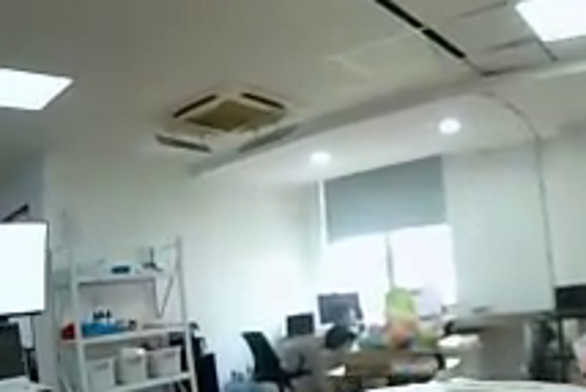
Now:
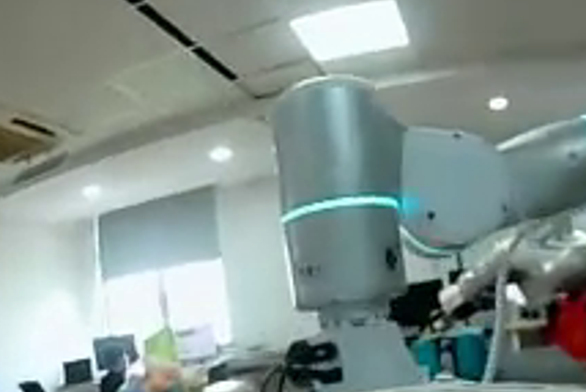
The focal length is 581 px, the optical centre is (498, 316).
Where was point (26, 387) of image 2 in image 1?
[248, 336]
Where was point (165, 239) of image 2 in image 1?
[391, 205]
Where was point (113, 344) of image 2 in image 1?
[338, 300]
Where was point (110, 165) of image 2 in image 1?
[338, 135]
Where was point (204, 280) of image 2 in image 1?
[430, 244]
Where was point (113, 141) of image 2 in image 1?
[343, 113]
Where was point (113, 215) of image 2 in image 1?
[339, 181]
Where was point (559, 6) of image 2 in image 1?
out of view
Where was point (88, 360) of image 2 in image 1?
[312, 314]
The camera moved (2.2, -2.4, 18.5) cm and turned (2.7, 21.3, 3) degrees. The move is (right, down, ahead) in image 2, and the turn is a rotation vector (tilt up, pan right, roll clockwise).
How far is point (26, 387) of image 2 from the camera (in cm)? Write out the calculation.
In image 1: (248, 336)
Lens distortion: too large to triangulate
Depth ≈ 389.0 cm
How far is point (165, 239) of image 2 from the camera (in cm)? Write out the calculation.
In image 1: (391, 205)
Lens distortion: too large to triangulate
Depth ≈ 480.4 cm
